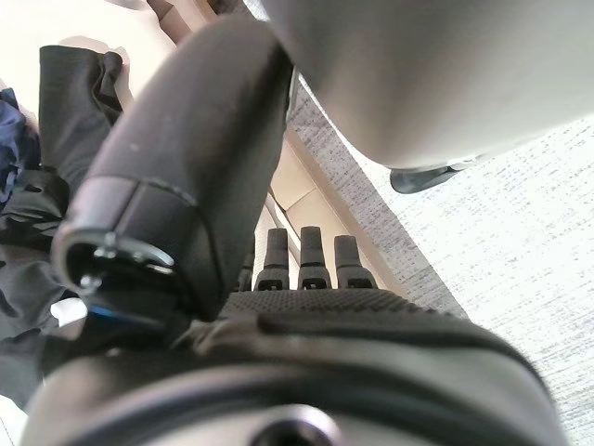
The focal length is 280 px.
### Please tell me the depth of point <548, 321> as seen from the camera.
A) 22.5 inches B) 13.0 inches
A

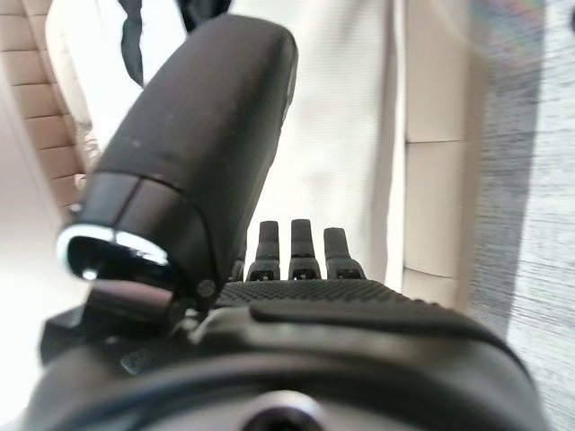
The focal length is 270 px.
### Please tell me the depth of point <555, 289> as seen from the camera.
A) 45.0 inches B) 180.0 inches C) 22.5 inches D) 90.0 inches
C

